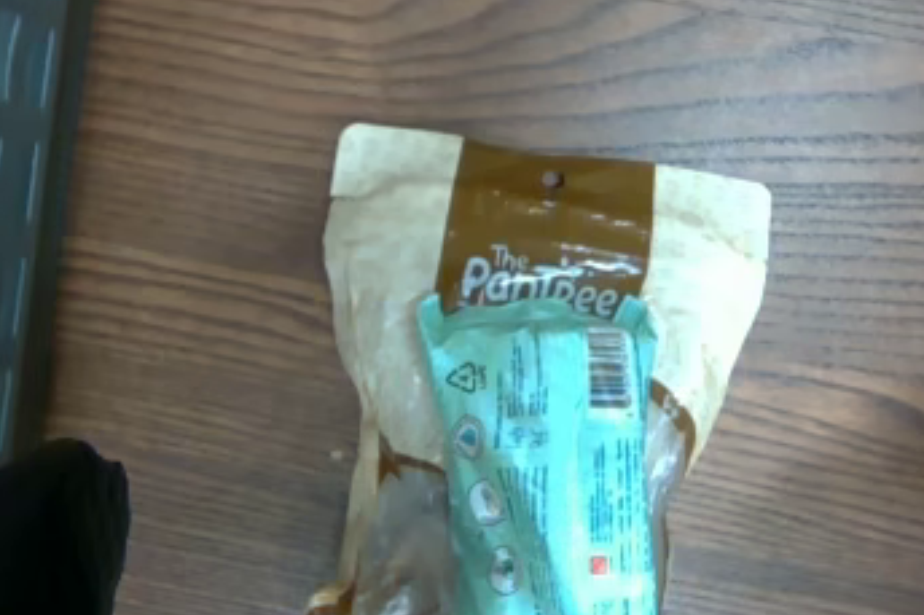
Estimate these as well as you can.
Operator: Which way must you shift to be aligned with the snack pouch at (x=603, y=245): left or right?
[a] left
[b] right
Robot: [b]
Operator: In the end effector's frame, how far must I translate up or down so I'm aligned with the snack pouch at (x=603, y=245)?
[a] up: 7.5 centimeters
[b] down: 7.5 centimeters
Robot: [b]
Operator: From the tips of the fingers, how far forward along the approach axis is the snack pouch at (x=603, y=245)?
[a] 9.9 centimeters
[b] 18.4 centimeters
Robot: [b]
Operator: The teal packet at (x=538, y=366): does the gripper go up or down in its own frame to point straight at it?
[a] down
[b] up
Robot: [a]
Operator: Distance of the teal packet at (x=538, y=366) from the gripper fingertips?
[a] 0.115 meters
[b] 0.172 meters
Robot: [b]
